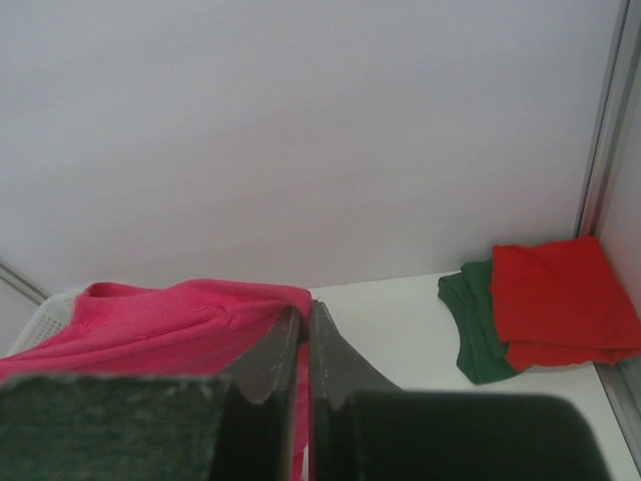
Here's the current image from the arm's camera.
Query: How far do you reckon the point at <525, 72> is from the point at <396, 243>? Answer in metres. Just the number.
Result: 0.366
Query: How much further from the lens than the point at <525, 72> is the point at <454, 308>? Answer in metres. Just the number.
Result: 0.195
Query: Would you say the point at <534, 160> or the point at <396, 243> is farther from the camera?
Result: point at <396, 243>
